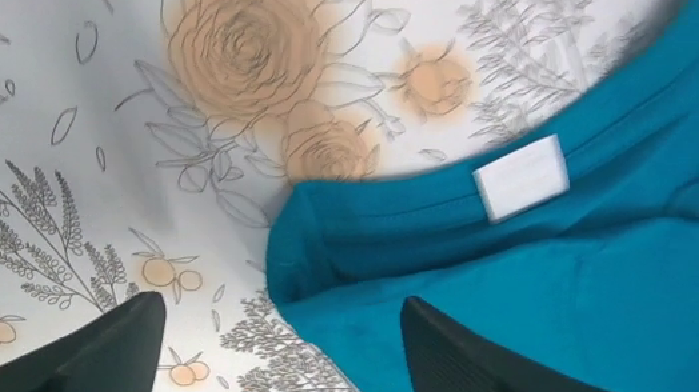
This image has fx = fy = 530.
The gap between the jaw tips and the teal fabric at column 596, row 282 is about 5 in.
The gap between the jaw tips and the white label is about 4 in.
